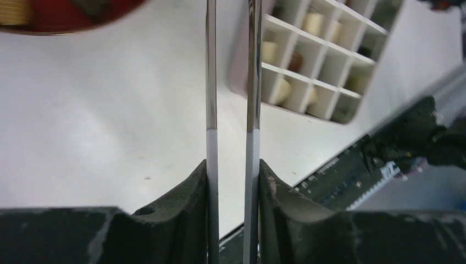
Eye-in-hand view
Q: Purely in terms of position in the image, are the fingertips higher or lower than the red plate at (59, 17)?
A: In the image, the fingertips appear lower than the red plate at (59, 17).
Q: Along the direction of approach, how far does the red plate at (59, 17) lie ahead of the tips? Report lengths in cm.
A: Around 14.8 cm to go.
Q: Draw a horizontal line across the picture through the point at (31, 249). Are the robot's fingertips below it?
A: No.
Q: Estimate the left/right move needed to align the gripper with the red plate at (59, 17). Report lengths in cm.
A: That's 16.6 cm left.
